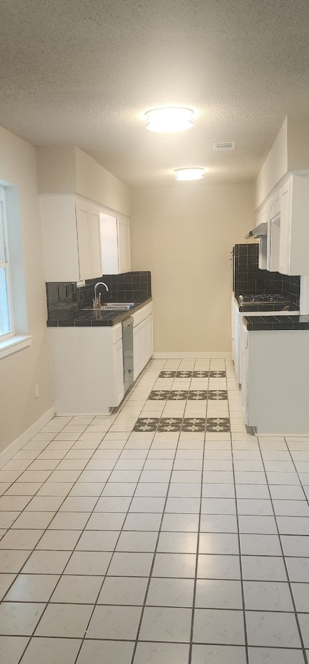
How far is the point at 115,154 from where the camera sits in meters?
4.96

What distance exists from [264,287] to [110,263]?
6.66ft

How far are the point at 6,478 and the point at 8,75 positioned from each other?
249 centimetres

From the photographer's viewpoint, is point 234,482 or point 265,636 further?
point 234,482

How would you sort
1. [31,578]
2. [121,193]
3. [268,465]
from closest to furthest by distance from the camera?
[31,578] → [268,465] → [121,193]

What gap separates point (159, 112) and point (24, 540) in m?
2.75

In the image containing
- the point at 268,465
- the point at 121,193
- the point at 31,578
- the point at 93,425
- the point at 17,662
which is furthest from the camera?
the point at 121,193

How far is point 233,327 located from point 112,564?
4.64m

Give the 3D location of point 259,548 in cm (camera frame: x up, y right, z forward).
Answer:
(-110, 53, 267)

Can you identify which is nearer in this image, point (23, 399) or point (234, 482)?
point (234, 482)

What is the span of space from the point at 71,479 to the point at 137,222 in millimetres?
4650

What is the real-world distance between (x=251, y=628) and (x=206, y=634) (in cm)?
18

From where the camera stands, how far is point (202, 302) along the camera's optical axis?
296 inches

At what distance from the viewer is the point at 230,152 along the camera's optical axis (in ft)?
16.4

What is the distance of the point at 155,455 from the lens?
3.97m

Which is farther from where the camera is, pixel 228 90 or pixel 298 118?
pixel 298 118

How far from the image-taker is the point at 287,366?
166 inches

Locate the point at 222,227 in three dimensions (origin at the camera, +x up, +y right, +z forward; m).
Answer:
(1.42, 0.94, 7.36)

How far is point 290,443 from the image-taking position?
413 centimetres

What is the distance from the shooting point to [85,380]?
4.99 meters

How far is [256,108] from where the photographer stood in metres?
3.56

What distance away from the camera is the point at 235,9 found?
2.13 meters

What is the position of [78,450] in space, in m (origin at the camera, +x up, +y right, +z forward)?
(-0.92, -0.59, 4.13)
